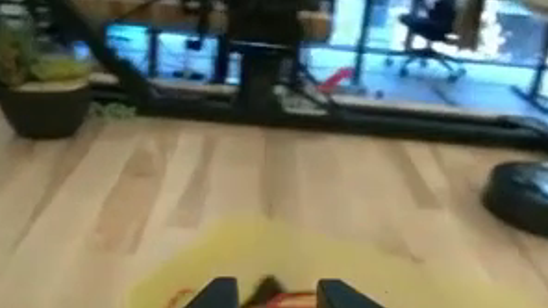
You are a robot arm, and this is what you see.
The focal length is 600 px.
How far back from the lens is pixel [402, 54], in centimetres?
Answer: 454.3 centimetres
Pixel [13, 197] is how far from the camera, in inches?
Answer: 19.5 inches
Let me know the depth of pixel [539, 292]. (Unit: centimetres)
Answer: 44.8 centimetres
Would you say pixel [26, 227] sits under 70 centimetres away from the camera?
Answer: yes
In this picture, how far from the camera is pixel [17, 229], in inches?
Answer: 17.7 inches
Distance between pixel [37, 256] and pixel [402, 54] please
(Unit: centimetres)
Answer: 434.2 centimetres
